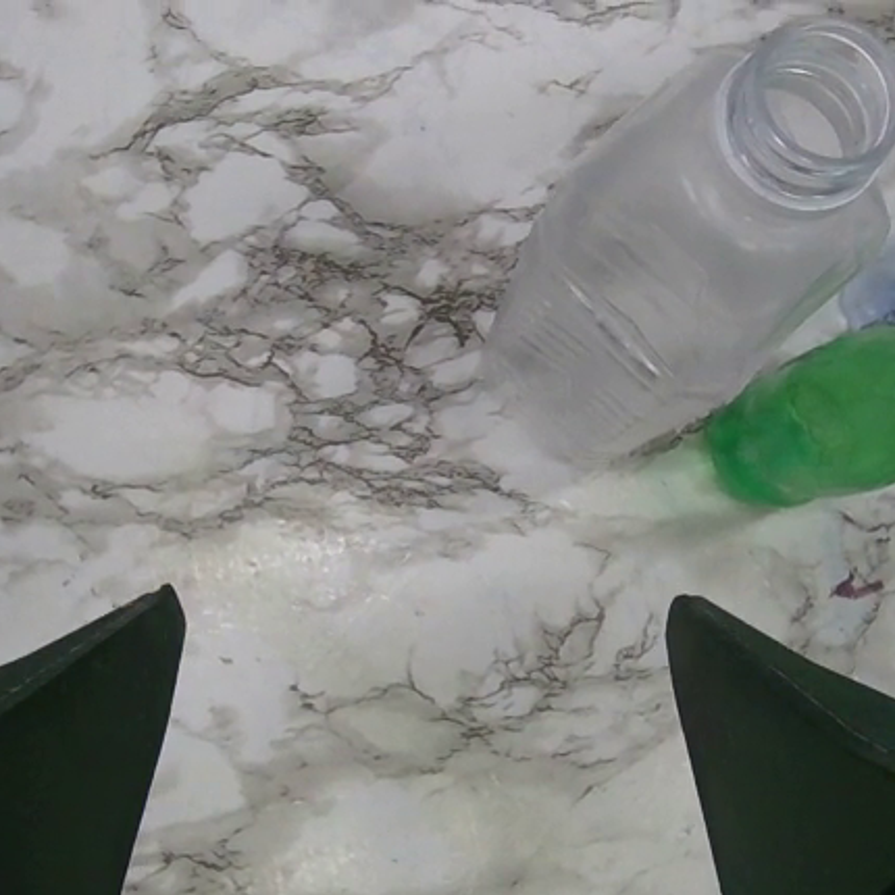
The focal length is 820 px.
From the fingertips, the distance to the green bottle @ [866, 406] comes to 7.6 in.
